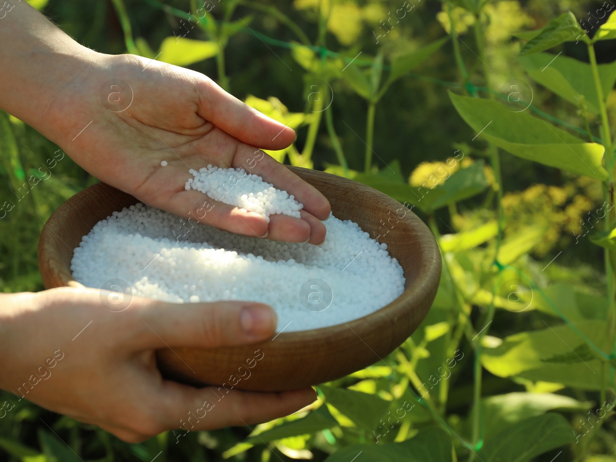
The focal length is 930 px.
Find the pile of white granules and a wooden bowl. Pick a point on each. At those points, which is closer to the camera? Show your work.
Pile of white granules: at (240, 257), depth ≈ 63.7 cm
Wooden bowl: at (295, 345), depth ≈ 53.0 cm
Compare the depths: 53.0 < 63.7
Answer: wooden bowl
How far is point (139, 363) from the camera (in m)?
0.539
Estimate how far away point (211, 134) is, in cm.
72.2
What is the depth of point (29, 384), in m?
0.535
